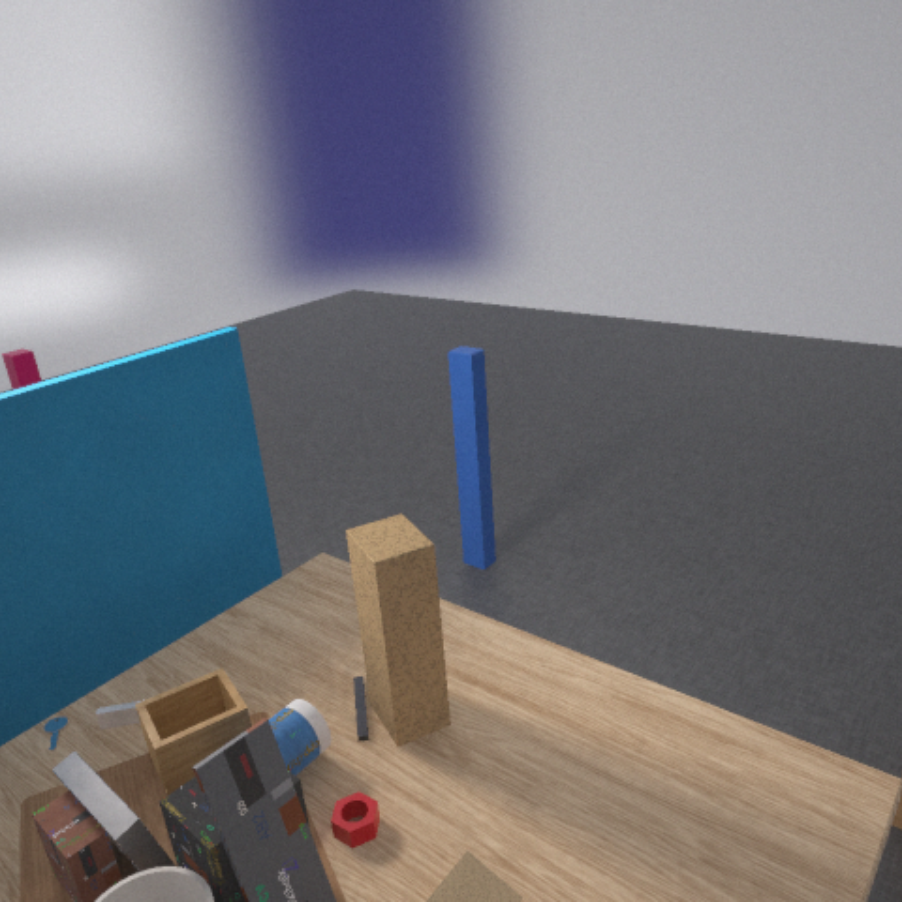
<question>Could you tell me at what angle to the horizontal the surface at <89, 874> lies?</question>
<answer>90°.</answer>
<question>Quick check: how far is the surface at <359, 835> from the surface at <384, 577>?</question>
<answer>22.4 centimetres.</answer>
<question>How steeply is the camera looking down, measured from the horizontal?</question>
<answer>23°.</answer>
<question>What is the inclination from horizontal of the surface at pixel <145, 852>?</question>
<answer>90°.</answer>
